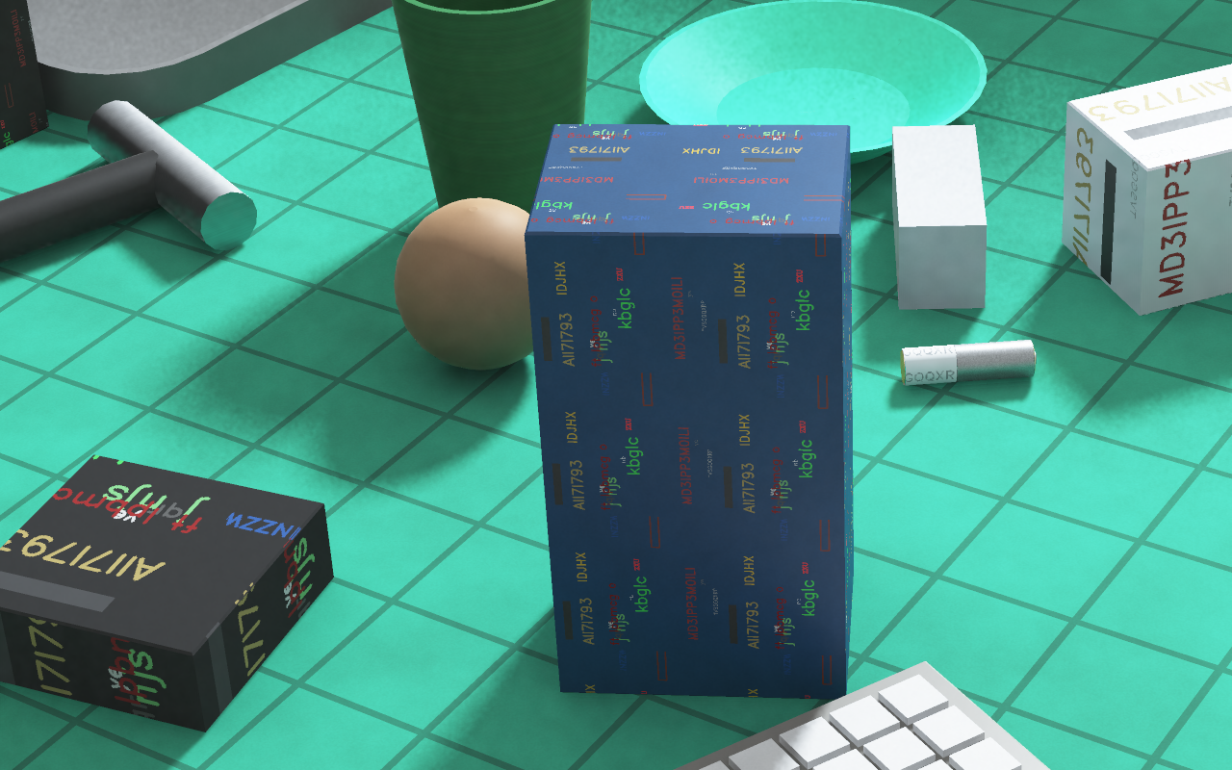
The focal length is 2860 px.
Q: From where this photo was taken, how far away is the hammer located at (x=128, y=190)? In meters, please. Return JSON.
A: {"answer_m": 1.22}
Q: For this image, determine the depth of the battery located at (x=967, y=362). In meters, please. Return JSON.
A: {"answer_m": 1.09}
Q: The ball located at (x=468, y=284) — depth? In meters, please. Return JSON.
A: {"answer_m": 1.08}
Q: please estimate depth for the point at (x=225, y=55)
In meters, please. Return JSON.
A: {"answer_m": 1.33}
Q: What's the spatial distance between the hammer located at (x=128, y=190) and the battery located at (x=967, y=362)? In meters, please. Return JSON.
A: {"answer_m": 0.38}
